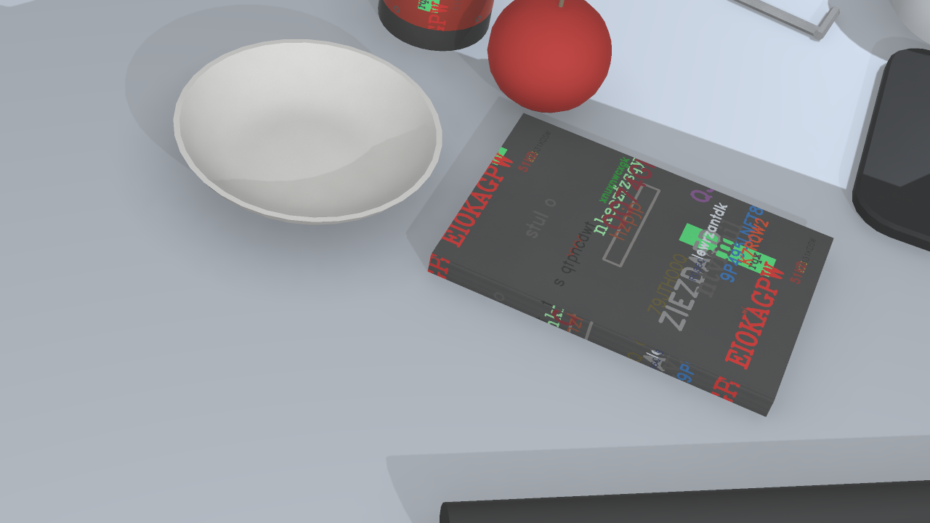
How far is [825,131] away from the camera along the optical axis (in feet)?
2.738

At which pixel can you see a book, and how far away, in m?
(636, 261), 0.724 m

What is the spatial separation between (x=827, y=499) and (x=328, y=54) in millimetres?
352

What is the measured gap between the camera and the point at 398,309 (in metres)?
0.697

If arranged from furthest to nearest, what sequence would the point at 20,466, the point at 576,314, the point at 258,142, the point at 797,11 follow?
the point at 797,11 > the point at 258,142 > the point at 576,314 > the point at 20,466

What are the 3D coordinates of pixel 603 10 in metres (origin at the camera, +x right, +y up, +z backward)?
(0.085, 0.153, -0.882)

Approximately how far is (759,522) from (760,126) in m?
0.288

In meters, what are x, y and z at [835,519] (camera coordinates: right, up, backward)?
(0.160, -0.112, -0.624)

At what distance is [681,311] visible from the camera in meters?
0.705

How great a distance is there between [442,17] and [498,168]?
0.364 ft

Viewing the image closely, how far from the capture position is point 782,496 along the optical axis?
2.046 ft

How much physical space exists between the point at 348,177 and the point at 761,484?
0.259 m

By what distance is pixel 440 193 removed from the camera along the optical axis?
754mm

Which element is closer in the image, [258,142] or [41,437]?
[41,437]

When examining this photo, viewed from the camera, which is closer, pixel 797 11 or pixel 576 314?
pixel 576 314

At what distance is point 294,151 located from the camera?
0.754 meters

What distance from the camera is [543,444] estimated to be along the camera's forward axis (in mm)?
655

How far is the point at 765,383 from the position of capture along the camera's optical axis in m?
0.682
